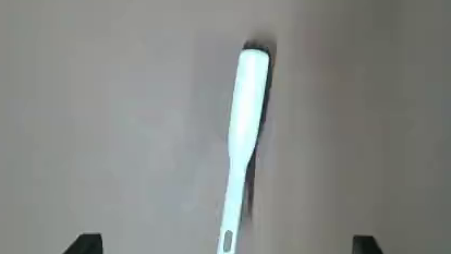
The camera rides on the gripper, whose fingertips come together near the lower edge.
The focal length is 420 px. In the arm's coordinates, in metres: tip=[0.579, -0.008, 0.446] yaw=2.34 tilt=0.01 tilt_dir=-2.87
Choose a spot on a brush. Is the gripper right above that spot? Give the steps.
Brush: pixel (242, 132)
Spot straight below the gripper: (249, 109)
Offset right in the image ≈ -0.009 m
Offset up in the image ≈ -0.031 m
Image right, in the arm's axes = (cos(yaw), sin(yaw)) = (cos(2.34), sin(2.34)) = (-0.696, 0.718)
Image up, in the arm's axes = (-sin(yaw), cos(yaw)) = (-0.718, -0.696)
Move = offset right · image right + offset up · image up = -0.009 · (-0.696, 0.718) + (-0.031) · (-0.718, -0.696) = (0.029, 0.015) m
New position = tip + move = (0.579, -0.008) + (0.029, 0.015) = (0.608, 0.007) m
Distance to move = √(0.029² + 0.015²) = 0.033 m
Lined up (within 0.02 m)? 0.033 ≥ 0.02, so no
